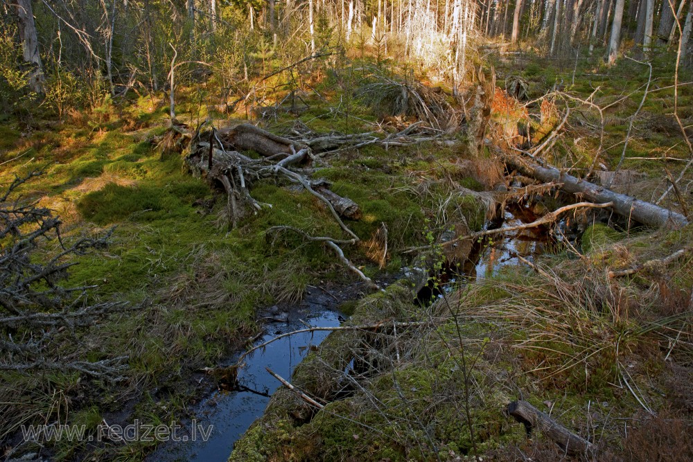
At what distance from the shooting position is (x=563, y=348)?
3098mm

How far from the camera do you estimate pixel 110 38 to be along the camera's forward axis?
481 inches

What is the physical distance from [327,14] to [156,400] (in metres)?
16.7

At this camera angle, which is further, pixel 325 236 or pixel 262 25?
pixel 262 25

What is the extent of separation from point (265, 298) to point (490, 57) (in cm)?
1461

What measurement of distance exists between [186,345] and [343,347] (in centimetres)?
156

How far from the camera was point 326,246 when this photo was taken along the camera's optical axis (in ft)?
19.6

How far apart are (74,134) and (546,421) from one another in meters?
11.0

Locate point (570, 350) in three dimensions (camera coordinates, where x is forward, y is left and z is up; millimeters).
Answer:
(3074, -1637, -870)

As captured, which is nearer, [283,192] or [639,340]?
[639,340]

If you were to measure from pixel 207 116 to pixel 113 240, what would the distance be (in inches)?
245

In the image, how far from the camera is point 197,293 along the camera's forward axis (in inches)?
190

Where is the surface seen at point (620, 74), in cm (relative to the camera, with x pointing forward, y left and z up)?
(1636, -1065, 609)

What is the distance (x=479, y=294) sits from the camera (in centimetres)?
414

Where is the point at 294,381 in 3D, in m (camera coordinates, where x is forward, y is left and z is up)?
(3.42, 0.42, -1.22)

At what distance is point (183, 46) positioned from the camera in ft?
40.5

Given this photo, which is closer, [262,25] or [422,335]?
[422,335]

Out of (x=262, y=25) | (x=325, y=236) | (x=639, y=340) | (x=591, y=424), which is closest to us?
(x=591, y=424)

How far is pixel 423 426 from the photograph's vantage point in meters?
2.39

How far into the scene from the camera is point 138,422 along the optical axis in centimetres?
327

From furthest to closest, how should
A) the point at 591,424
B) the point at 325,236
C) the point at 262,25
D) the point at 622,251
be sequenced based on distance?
the point at 262,25
the point at 325,236
the point at 622,251
the point at 591,424

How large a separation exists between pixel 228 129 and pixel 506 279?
20.1 feet

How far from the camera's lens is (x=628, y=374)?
2783 mm
